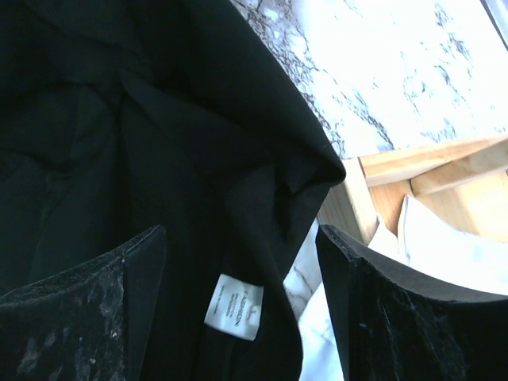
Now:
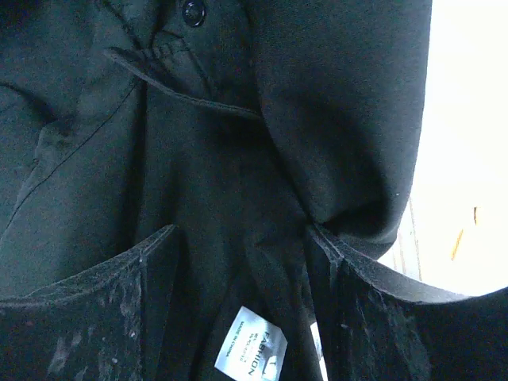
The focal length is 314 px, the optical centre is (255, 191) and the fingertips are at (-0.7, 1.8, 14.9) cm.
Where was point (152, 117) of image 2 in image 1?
[130, 147]
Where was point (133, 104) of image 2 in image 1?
[113, 143]
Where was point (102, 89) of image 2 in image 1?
[88, 138]
